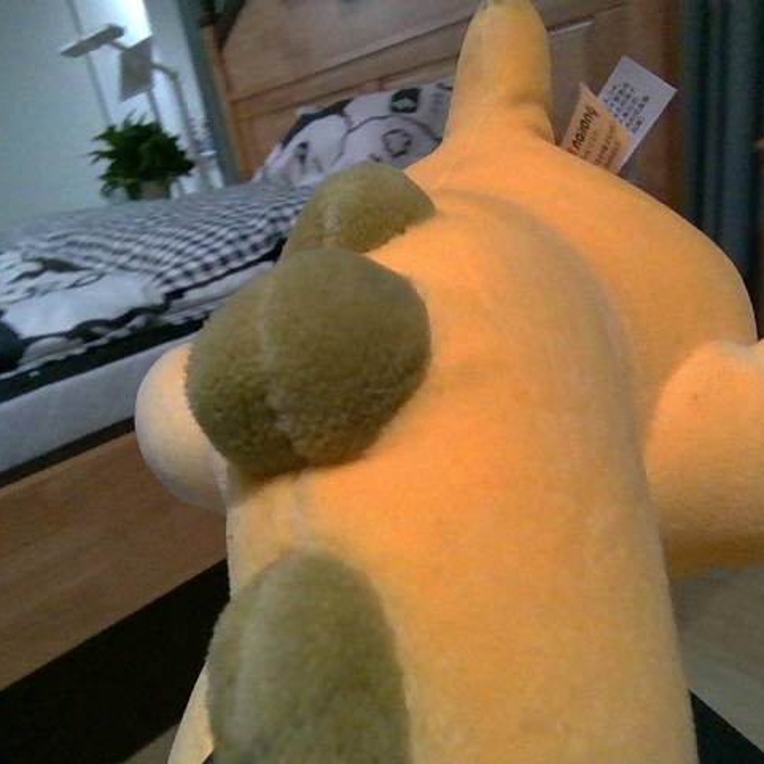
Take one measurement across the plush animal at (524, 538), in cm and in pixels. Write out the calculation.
Actual size ≈ 6.8 cm
Opposite edges: (247, 288), (684, 683)
Size in pixels = √((684 - 247)² + (683 - 288)²) = 589 px
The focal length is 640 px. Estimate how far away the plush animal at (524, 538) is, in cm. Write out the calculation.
Depth = focal length × actual size / size in pixels = 640 × 6.8 / 589 = 7.4 cm
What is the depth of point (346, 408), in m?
0.064
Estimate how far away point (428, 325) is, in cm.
7.1
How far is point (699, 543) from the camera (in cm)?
11.3
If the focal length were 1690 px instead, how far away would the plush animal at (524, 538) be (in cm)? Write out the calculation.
Depth = focal length × actual size / size in pixels = 1690 × 6.8 / 589 = 19.5 cm
